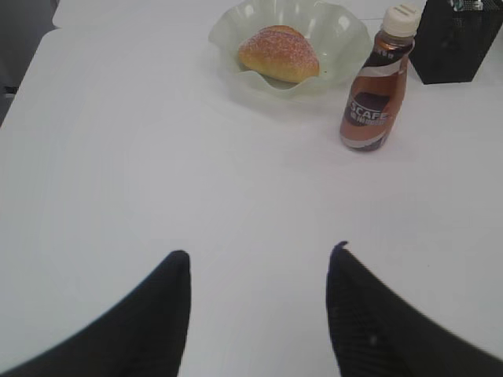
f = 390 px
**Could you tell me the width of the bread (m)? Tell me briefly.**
0.068 metres or so.

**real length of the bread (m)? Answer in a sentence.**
I'd guess 0.101 metres.

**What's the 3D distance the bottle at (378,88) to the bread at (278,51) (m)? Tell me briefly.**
Roughly 0.155 metres.

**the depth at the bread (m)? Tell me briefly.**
0.490 metres, roughly.

